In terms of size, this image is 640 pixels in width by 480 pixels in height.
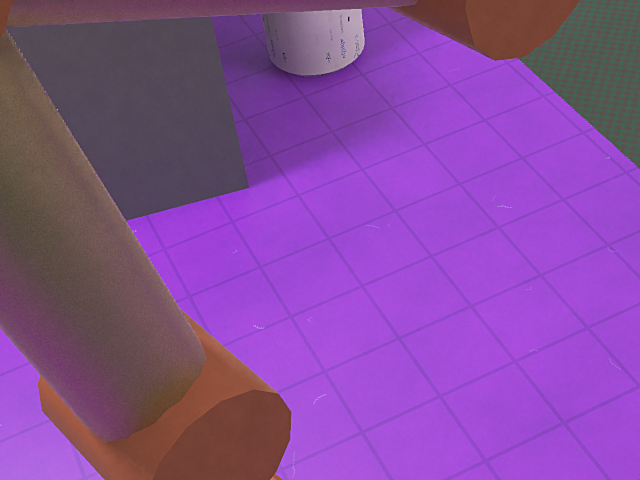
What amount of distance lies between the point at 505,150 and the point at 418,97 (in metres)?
0.099

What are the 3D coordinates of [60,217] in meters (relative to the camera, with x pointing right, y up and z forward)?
(-0.089, 0.008, 0.375)

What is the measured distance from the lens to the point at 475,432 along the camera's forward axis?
0.669m

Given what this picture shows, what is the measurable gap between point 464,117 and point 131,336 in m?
0.513

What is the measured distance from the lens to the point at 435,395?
69.2 cm

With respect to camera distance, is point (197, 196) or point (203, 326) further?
point (197, 196)

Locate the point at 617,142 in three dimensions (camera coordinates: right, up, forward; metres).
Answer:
(0.517, 0.169, 1.904)

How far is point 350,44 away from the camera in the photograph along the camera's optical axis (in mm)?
933

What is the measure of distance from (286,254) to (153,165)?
12.1 cm

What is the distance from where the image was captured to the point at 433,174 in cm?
83.9

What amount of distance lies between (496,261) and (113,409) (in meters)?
0.382

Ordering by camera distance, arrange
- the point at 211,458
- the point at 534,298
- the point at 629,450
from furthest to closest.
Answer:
the point at 534,298, the point at 629,450, the point at 211,458

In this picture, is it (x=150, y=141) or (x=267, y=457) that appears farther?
(x=150, y=141)

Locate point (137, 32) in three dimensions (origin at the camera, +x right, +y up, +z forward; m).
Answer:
(-0.123, 0.140, 0.737)

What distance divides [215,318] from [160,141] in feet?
0.460

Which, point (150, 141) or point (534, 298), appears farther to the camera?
point (150, 141)

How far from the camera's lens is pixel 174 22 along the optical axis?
2.425 feet

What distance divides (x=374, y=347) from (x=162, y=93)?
0.234m

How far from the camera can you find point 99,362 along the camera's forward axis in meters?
0.426

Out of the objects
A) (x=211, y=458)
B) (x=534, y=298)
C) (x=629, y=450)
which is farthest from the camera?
(x=534, y=298)

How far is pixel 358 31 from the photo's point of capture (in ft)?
3.074

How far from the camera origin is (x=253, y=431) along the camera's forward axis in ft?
1.617

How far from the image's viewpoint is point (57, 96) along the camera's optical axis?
75.4cm
